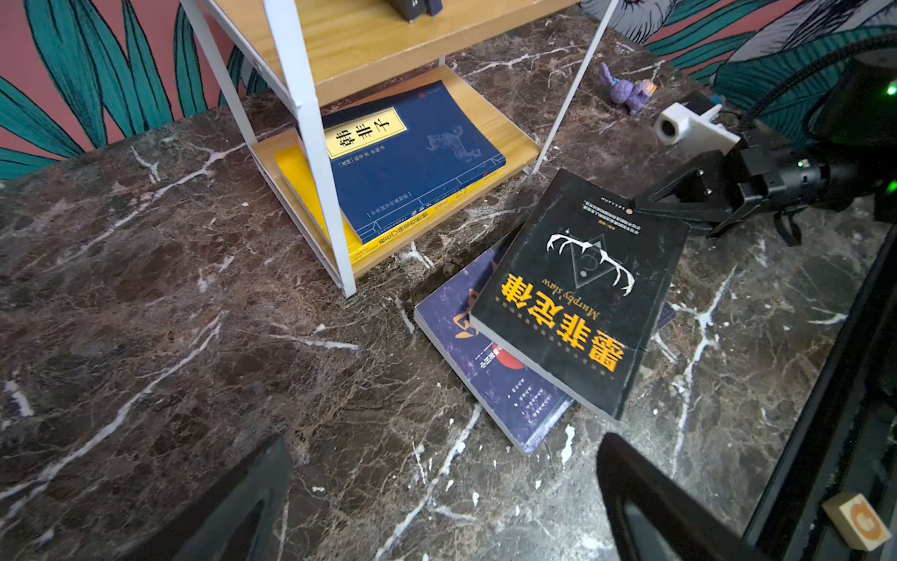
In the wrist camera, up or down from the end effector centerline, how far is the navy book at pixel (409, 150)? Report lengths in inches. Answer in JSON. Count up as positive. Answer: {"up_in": 2}
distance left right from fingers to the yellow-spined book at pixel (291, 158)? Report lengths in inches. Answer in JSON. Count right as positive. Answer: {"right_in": -6}
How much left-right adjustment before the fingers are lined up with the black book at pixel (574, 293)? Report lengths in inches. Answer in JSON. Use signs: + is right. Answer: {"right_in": 5}
